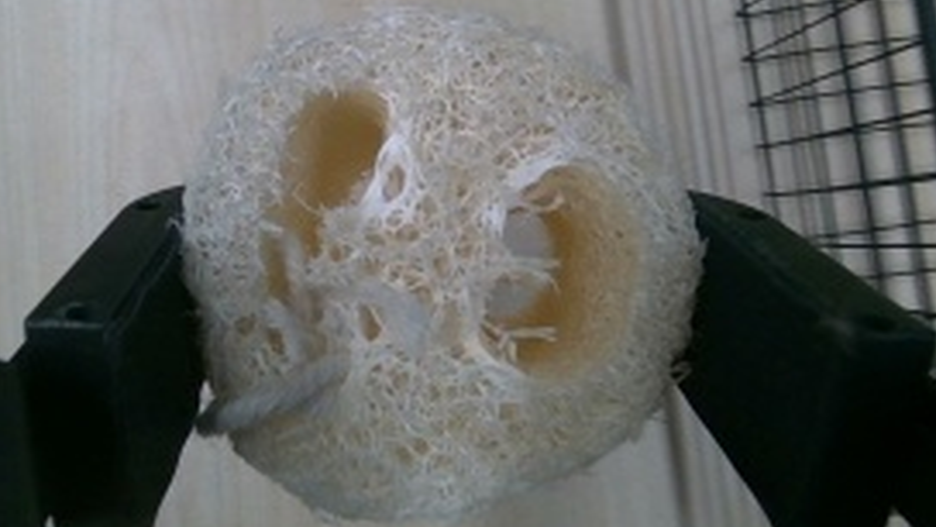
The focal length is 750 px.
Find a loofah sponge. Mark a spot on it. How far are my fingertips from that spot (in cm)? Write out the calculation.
Where the fingertips would meet: pixel (422, 222), depth ≈ 11.2 cm
Loofah sponge: pixel (442, 249), depth ≈ 7.1 cm
Forward = object depth - fingertip depth = 7.1 - 11.2 = -4.1 cm
Right of the fingertips ≈ -0.1 cm
Down from the fingertips ≈ 0.0 cm
Total distance = sqrt(forward^2 + right^2 + down^2) = sqrt((-4.1)^2 + (-0.1)^2 + 0.0^2) = 4.1 cm
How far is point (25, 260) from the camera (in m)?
0.221
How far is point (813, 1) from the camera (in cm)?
21.8
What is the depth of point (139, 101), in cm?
22.3
